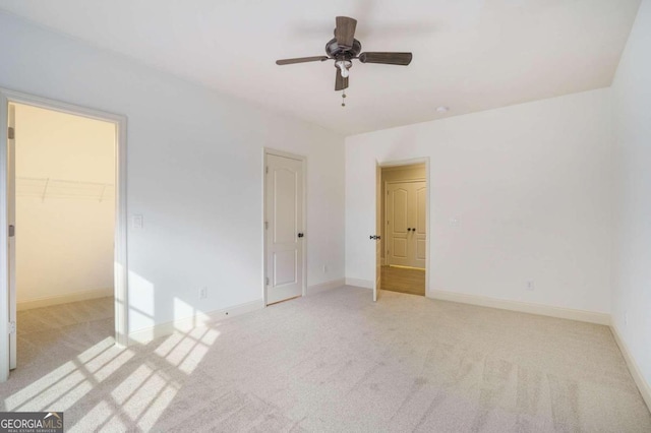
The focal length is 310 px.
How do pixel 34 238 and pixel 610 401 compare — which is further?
pixel 34 238

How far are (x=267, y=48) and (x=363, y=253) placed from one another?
11.9ft

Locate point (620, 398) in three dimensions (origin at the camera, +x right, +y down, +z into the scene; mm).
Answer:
(1980, 1223, 2086)

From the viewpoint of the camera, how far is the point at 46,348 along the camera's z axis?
2.79 meters

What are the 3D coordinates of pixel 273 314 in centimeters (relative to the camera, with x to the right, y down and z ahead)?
(-65, 121, 384)

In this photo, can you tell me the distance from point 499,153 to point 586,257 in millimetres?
1567

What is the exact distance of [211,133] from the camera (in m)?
3.55

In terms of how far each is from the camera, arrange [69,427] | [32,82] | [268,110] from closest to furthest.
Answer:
[69,427] < [32,82] < [268,110]

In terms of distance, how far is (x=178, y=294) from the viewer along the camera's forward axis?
3.26 metres

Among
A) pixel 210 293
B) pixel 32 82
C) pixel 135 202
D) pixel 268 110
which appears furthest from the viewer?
pixel 268 110

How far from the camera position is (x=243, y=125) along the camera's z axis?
3887 millimetres

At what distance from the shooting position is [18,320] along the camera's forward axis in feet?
11.5

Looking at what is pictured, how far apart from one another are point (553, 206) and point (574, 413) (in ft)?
8.41

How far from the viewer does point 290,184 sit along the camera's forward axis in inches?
179

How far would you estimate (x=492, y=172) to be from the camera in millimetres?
4164

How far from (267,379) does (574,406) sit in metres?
2.06

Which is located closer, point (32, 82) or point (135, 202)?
point (32, 82)

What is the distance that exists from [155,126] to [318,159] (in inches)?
99.4

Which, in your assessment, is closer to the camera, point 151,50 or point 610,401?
point 610,401

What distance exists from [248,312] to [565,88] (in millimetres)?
4499

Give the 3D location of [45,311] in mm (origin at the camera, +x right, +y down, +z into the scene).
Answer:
(-3466, 1176, 3852)

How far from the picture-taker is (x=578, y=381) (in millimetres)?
2297

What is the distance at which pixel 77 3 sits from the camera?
2.14m
